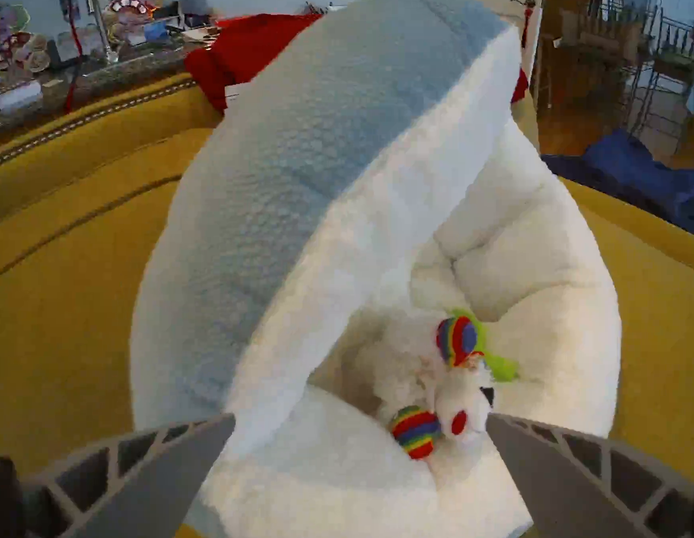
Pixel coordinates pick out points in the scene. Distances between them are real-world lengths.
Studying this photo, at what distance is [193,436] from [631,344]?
21.59 inches

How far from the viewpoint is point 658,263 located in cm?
59.4

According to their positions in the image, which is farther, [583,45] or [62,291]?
[583,45]

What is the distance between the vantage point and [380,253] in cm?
17.8

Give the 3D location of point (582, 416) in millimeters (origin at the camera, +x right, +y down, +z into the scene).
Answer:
(179, 108, 265)

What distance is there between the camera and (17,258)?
13.61 inches

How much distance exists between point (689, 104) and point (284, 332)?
3.24 m

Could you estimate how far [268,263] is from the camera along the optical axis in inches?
5.64

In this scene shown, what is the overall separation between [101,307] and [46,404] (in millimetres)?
109

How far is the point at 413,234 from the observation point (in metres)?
0.20

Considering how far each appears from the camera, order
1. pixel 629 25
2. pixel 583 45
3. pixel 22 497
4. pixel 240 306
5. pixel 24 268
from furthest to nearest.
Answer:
pixel 583 45, pixel 629 25, pixel 24 268, pixel 240 306, pixel 22 497

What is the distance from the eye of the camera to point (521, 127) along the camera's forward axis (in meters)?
0.73

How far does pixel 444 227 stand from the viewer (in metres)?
0.49

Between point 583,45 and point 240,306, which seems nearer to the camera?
point 240,306

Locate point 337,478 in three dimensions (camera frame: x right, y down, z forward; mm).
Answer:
(-5, 107, 186)

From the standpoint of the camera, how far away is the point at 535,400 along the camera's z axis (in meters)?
0.27

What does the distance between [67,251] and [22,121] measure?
32.11 inches

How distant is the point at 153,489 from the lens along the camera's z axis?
2.90 inches

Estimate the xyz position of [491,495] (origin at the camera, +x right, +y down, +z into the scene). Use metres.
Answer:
(0.088, 0.136, 0.212)

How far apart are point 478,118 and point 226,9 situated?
6.231 feet

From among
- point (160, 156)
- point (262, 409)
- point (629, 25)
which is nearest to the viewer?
point (262, 409)

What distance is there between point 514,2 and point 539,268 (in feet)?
7.72

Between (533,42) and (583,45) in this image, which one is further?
(583,45)
